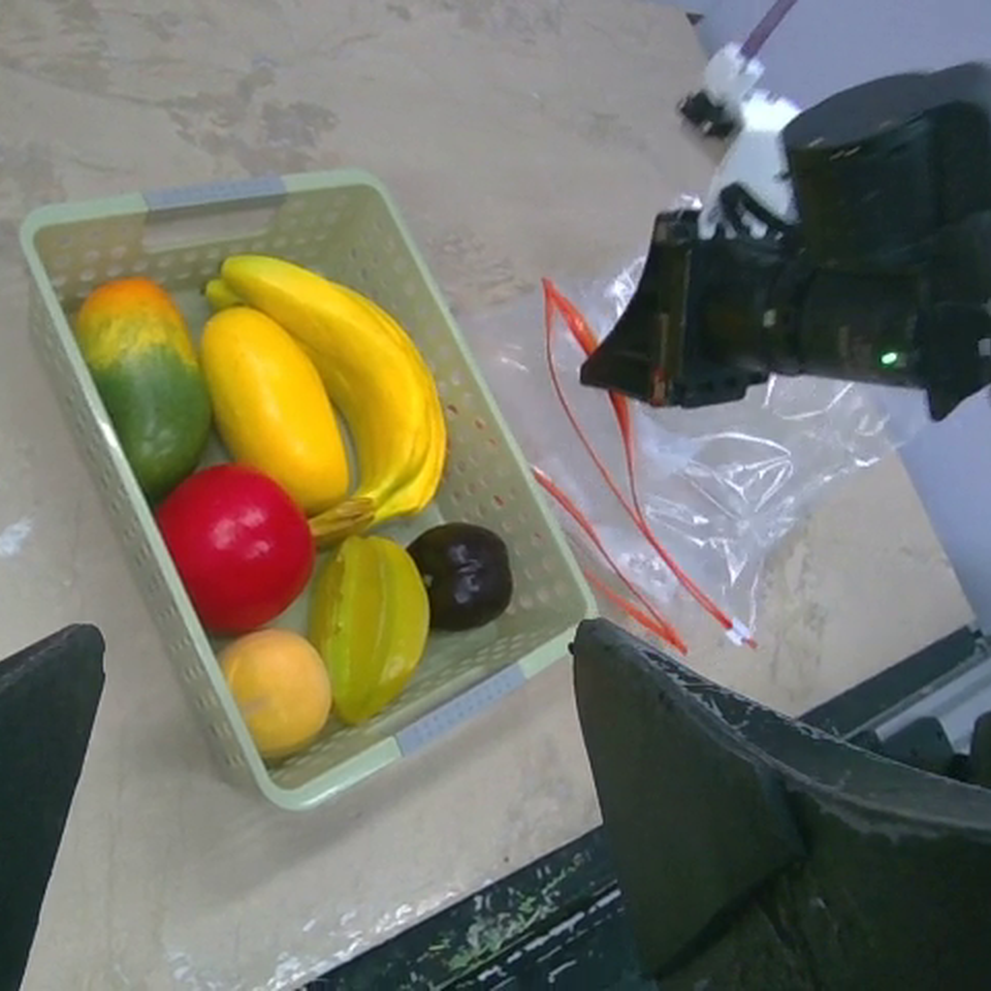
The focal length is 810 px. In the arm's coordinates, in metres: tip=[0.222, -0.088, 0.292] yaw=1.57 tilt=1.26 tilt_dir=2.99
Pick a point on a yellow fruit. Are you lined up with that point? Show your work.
Yellow fruit: pixel (275, 672)
Going straight down, the gripper lands at: (105, 759)
Error right in the picture ≈ 0.063 m
Error up in the picture ≈ 0.036 m
Picture right, in the arm's axes = (cos(yaw), sin(yaw)) = (cos(1.57), sin(1.57)) = (0.001, 1.000)
Picture up, in the arm's axes = (-sin(yaw), cos(yaw)) = (-1.000, 0.001)
Move = error right × picture right + error up × picture up = 0.063 × (0.001, 1.000) + 0.036 × (-1.000, 0.001) = (-0.036, 0.063) m
Target = tip + move = (0.222, -0.088) + (-0.036, 0.063) = (0.186, -0.025) m
Length of the move = √((-0.036)² + 0.063²) = 0.073 m
Lined up (within 0.02 m)? 0.073 ≥ 0.02, so no
